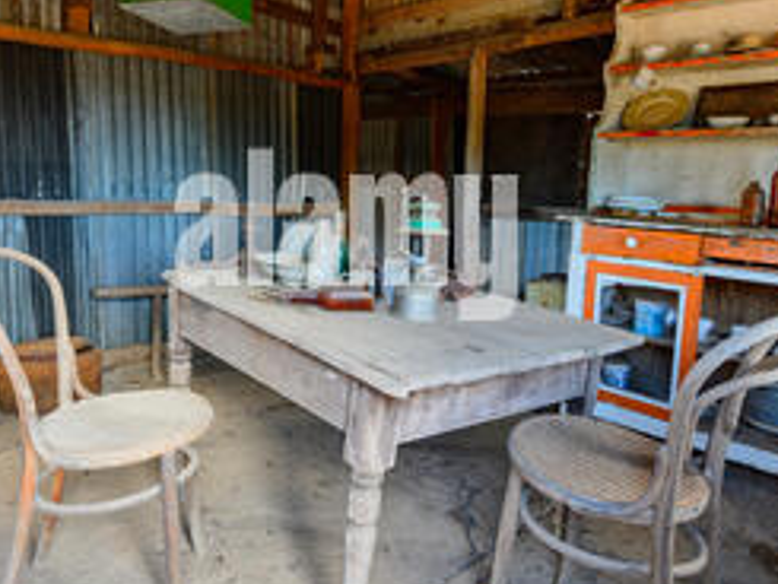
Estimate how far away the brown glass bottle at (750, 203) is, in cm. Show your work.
Edges: (752, 180), (752, 226)
Physical size ≈ 24.6 cm
Size in pixels = 226 − 180 = 46 px
Focal length ≈ 640 px
Distance = focal length × physical size ÷ size in pixels = 640 × 24.6 ÷ 46 = 342.3 cm
